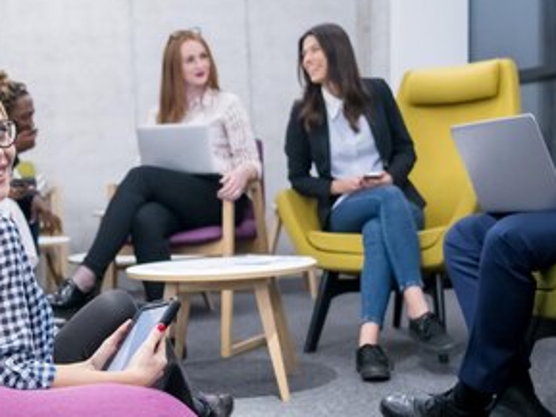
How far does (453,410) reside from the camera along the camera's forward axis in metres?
2.19

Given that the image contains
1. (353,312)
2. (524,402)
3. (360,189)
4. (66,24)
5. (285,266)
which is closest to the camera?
(524,402)

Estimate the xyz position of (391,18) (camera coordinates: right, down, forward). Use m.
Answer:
(0.73, -1.23, 6.01)

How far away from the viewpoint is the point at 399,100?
156 inches

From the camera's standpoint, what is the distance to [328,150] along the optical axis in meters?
3.45

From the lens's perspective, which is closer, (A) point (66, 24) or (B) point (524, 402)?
(B) point (524, 402)

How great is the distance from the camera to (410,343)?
11.3 ft

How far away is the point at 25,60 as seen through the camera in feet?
17.0

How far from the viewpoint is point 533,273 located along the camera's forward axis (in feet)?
7.08

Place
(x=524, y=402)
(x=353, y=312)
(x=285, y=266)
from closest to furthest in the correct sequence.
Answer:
1. (x=524, y=402)
2. (x=285, y=266)
3. (x=353, y=312)

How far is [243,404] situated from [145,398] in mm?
1304

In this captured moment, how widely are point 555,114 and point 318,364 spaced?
10.0 ft

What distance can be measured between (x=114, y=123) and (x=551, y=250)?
3.71 metres

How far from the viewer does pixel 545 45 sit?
559 cm

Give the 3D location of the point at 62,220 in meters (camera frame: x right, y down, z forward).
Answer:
(-1.29, 0.07, 5.29)

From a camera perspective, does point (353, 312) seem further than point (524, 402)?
Yes

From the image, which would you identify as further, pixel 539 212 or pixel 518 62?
pixel 518 62

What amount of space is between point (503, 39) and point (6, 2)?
3.08 meters

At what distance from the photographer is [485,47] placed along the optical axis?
19.8 ft

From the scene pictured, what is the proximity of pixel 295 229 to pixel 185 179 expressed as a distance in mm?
457

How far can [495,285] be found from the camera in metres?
2.06

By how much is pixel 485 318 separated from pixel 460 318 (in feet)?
6.72

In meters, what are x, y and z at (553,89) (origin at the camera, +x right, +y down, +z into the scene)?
(1.62, -0.70, 5.58)
